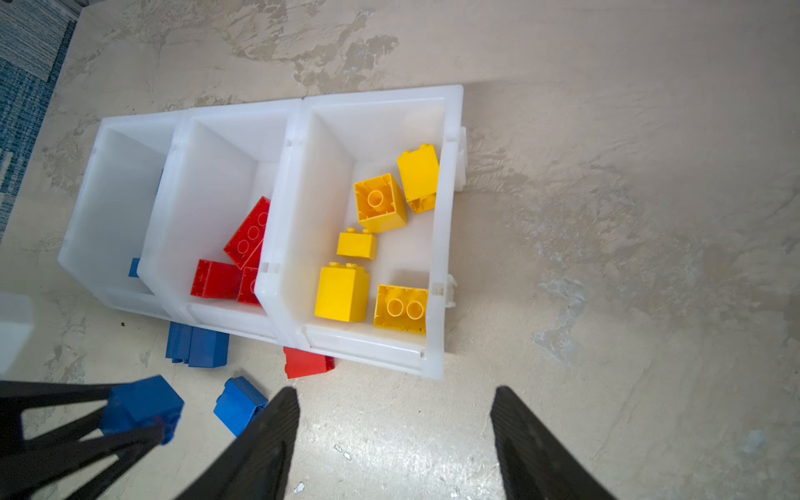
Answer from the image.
If this photo were flipped vertically, which side of the yellow brick at (x=343, y=290) would the small blue brick at (x=146, y=403) appear on, left or right?
left
After a horizontal flip of the picture, would the small blue brick at (x=146, y=403) sit further to the left or right than the yellow brick at (x=343, y=290)?
right
